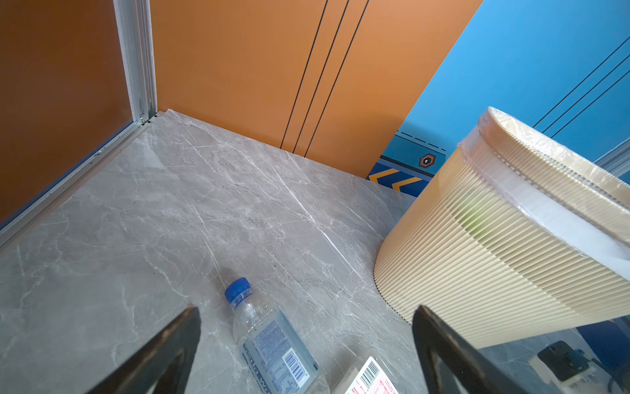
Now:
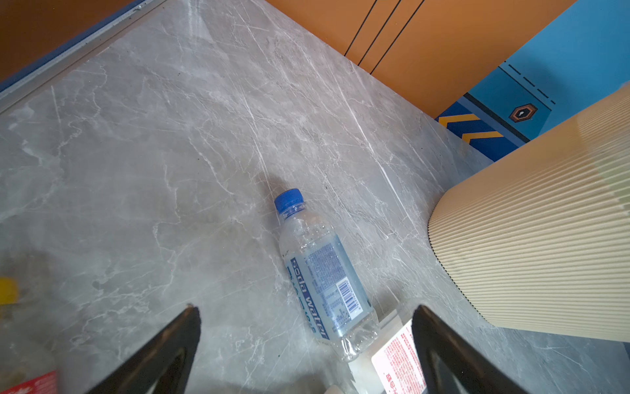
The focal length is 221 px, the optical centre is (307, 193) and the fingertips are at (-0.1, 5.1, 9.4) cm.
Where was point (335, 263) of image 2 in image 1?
[280, 338]
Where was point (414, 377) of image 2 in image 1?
out of view
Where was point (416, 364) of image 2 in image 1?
out of view
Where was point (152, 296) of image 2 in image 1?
out of view
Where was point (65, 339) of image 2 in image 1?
out of view
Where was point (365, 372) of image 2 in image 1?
out of view
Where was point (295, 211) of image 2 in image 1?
[242, 298]
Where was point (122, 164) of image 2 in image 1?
[82, 298]
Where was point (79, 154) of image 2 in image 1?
[40, 300]
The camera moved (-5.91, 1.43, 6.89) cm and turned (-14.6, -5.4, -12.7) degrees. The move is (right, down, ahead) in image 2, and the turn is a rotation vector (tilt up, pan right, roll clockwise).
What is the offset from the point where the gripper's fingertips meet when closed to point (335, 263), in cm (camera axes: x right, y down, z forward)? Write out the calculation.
Match in image 1: (280, 338)
Lens distortion: small
Without the rotation = (280, 338) rotated by (14.6, 5.4, 12.7) degrees = (281, 261)
Parallax in x = 281 - 335 = -54 px
Pixels from centre = 281 - 307 = -26 px
Depth = (focal length * move right - pixels from centre * move ahead) / parallax = (221 * (-5.91) - (-26) * 6.89) / (-54) = (-1306.11 - (-179.14)) / (-54) = -1126.97 / (-54) = 20.9 cm
Right of the camera ≈ 2.7 cm
Down from the camera ≈ 6.2 cm
From the fingertips = (right, down, depth) - fingertips = (2.7, 6.2, 20.9) - (-0.1, 5.1, 9.4) = (2.8, 1.1, 11.5) cm
Would the fingertips close on that exact spot? no
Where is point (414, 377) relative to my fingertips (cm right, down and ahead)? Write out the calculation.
Match in image 1: out of view, so can't triangulate
Depth by eye ≈ 21.4 cm
Right of the camera ≈ 10.5 cm
Down from the camera ≈ 16.7 cm
From the fingertips = (right, down, depth) - fingertips = (10.5, 16.7, 21.4) - (-0.1, 5.1, 9.4) = (10.6, 11.6, 12.0) cm
Would the fingertips close on that exact spot? no
